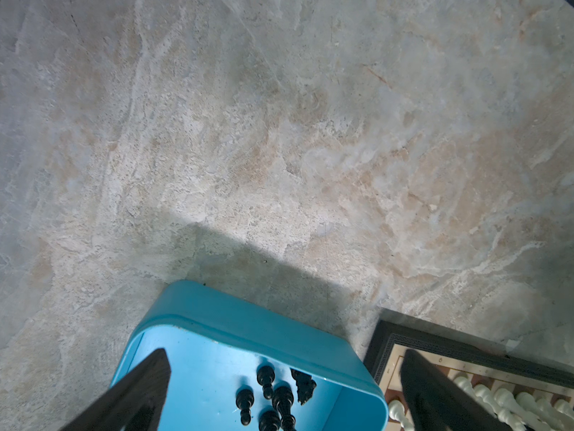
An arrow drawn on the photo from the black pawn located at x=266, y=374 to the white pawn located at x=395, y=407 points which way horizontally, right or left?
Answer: Right
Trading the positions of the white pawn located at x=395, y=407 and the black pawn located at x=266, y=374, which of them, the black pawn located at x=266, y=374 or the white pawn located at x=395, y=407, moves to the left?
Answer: The white pawn
